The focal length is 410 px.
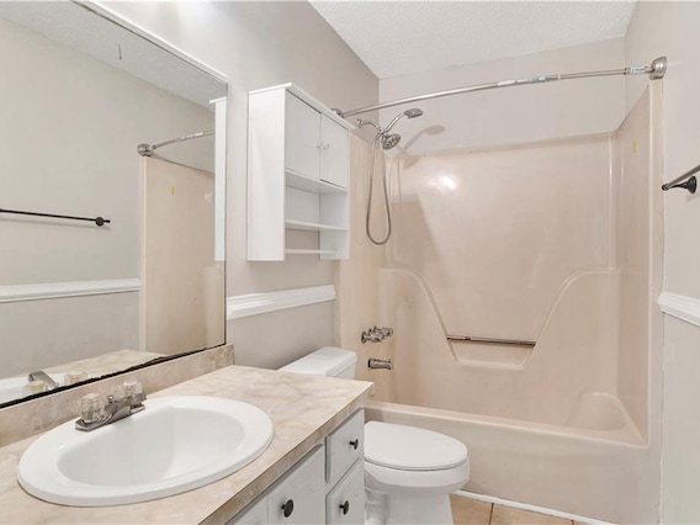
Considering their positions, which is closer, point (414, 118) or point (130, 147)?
point (130, 147)

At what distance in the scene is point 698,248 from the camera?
130 centimetres

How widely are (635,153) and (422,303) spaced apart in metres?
1.42

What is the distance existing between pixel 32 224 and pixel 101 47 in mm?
497

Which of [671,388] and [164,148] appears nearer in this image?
[164,148]

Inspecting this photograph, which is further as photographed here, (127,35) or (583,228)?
(583,228)

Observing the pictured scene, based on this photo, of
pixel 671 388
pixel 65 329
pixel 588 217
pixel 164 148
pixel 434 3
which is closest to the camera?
pixel 65 329

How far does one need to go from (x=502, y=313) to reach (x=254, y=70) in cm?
208

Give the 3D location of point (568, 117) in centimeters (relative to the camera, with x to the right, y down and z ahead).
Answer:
(136, -90, 260)

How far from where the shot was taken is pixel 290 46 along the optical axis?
189 cm

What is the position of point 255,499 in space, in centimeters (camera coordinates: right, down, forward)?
(-17, 43, 73)

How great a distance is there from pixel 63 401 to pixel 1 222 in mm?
424

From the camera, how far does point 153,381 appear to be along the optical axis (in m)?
1.15

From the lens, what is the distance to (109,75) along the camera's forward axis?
1054 mm

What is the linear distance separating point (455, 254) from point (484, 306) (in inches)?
15.6

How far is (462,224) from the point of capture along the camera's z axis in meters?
2.82

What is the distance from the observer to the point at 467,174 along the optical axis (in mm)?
2796

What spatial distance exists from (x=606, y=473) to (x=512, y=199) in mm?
1612

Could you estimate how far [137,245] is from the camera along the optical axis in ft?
3.71

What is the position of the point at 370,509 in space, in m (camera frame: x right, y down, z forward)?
(0.08, 1.05, 1.74)

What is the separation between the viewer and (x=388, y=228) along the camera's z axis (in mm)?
2812

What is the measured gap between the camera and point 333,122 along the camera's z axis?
6.28ft

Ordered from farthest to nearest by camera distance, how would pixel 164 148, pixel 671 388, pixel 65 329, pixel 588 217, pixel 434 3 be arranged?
pixel 588 217 > pixel 434 3 > pixel 671 388 > pixel 164 148 > pixel 65 329
